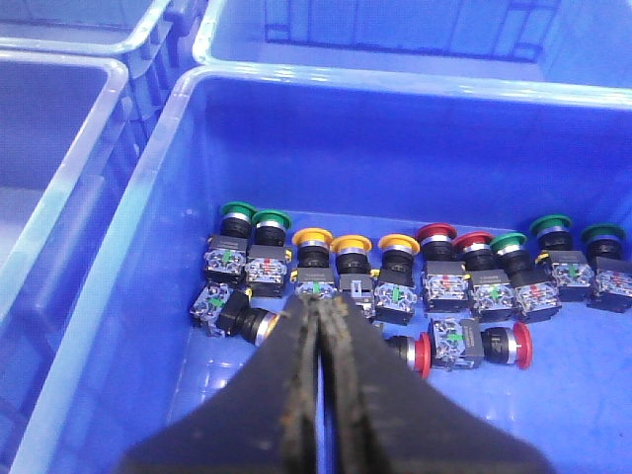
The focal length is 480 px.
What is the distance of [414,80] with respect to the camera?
388mm

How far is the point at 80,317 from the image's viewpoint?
0.801 feet

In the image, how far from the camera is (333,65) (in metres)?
0.666

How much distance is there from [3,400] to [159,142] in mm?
173

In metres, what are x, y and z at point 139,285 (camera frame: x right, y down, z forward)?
(-0.106, 0.043, 0.292)

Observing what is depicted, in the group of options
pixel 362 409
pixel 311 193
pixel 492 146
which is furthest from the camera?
pixel 311 193

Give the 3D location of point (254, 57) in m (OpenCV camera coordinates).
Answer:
(-0.080, -0.202, 0.625)

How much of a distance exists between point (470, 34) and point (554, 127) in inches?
13.05

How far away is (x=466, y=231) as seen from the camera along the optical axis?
0.491m

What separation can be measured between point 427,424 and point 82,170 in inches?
11.97

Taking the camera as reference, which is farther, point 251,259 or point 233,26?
point 233,26

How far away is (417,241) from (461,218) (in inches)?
2.29

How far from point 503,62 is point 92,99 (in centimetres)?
54.9

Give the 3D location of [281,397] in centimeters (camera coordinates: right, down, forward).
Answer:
(-0.5, 2.6, 7.0)

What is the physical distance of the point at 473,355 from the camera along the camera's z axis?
0.385 metres

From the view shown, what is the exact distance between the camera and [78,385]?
0.229 m

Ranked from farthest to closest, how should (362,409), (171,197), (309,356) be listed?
(171,197), (309,356), (362,409)

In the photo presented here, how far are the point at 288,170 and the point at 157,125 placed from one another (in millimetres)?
141

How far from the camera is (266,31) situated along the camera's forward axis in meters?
0.683

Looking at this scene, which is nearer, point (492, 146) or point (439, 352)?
point (439, 352)

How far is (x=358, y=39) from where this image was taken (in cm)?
69.3

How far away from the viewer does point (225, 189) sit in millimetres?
459
